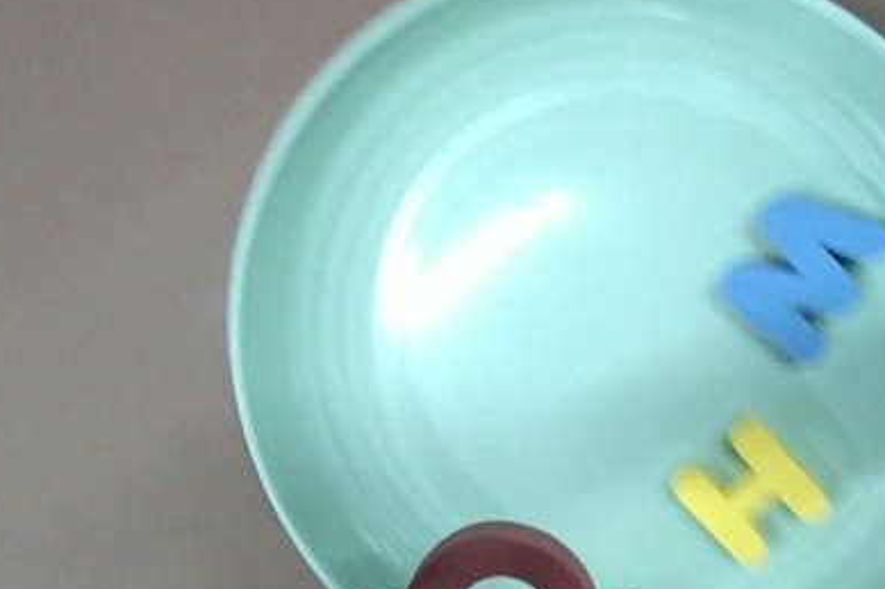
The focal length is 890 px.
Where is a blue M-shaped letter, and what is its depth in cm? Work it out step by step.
Position in the image: (820, 237)
Endpoints: (762, 334), (839, 210)
Apparent size = sqrt((839 - 762)^2 + (334 - 210)^2) = 146 px
True size: about 3.5 cm
Distance = focal length * true size / apparent size = 890 * 3.5 / 146 = 21.3 cm
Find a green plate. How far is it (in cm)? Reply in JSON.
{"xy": [508, 198], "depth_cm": 23.7}
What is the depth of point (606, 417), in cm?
24.4
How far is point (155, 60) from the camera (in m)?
0.256
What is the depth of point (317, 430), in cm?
25.1
